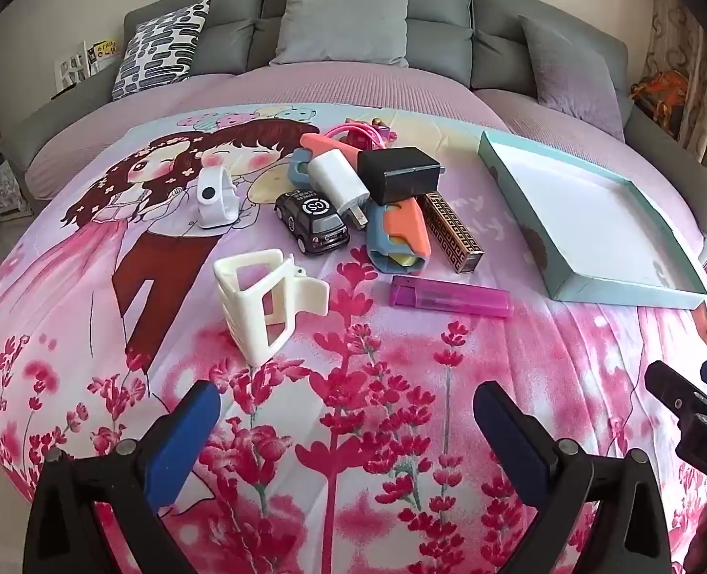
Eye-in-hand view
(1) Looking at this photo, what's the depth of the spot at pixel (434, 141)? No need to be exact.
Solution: approx. 33cm
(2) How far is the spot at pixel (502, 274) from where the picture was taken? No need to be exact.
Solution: approx. 20cm
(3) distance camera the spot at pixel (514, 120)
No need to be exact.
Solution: approx. 54cm
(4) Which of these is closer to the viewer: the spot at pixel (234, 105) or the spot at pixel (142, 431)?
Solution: the spot at pixel (142, 431)
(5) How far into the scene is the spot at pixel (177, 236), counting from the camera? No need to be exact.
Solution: approx. 21cm
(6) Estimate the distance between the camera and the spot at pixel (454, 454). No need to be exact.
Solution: approx. 12cm
